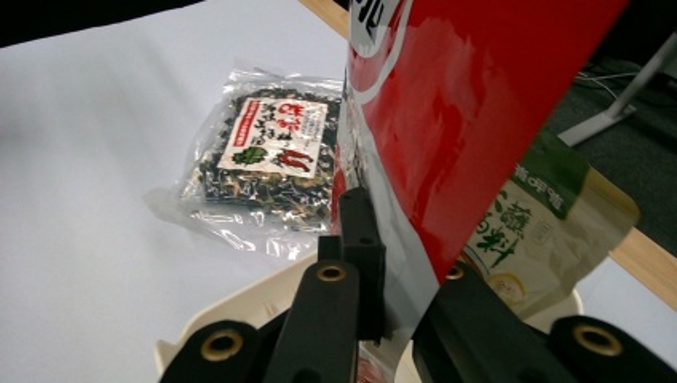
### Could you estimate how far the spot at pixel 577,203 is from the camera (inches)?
7.0

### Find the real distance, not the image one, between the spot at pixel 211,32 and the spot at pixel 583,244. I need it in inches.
22.3

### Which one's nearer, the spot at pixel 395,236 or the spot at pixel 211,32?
spot at pixel 395,236

